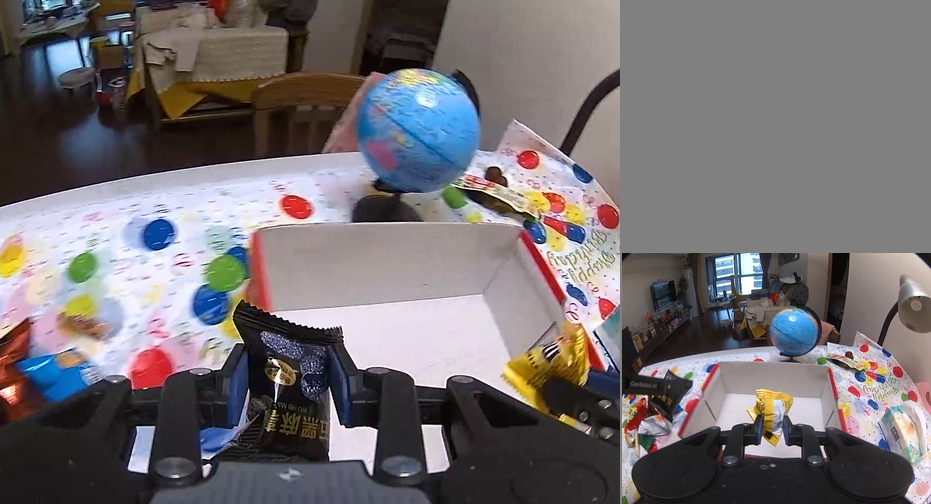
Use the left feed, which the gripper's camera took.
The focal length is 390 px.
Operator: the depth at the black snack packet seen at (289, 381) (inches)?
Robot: Depth: 5.3 inches.
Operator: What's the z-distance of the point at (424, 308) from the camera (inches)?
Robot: The point at (424, 308) sits about 15.7 inches away.
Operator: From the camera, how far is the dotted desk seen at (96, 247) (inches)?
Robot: That's 15.4 inches.
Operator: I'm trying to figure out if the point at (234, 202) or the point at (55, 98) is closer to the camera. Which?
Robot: I'd say the point at (234, 202).
